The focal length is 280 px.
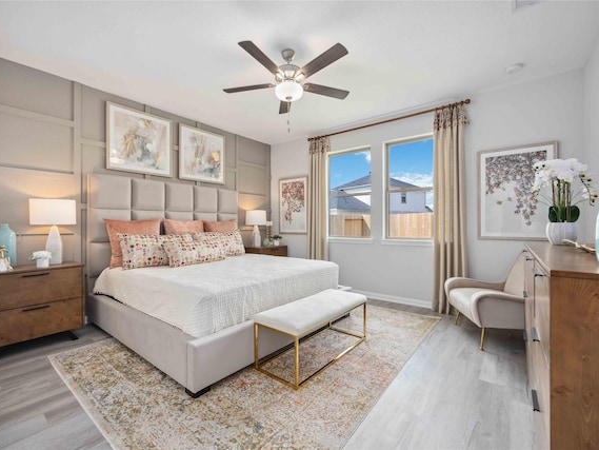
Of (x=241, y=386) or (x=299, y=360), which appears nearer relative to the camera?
(x=241, y=386)

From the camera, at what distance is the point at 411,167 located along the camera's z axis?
163 inches

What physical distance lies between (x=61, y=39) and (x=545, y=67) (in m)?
4.62

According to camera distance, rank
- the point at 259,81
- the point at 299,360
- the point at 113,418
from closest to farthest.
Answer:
1. the point at 113,418
2. the point at 299,360
3. the point at 259,81

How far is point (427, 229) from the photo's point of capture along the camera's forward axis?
4.00 meters

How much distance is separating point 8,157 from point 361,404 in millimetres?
3832

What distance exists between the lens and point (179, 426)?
160 centimetres

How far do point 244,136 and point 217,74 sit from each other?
2141 millimetres

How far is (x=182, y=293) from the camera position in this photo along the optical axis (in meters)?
2.05

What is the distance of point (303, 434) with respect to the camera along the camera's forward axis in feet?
5.10

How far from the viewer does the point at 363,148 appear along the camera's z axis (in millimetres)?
4484

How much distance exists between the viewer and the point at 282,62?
9.23 feet

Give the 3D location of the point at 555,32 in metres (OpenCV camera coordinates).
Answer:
(2.14, -1.61, 2.38)

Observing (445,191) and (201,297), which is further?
(445,191)

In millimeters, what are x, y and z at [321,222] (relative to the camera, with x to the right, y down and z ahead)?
(376, -36, 4822)

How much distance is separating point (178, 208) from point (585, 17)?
4568 mm

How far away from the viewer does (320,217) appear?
4.83m

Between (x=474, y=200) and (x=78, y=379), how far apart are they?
4.34m

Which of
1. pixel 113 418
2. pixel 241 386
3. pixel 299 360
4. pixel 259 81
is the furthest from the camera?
pixel 259 81

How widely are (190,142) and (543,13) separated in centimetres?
411

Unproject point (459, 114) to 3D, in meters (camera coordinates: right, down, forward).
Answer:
(2.02, -1.39, 3.56)

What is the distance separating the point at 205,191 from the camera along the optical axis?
4.36m

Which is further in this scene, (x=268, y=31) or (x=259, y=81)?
(x=259, y=81)
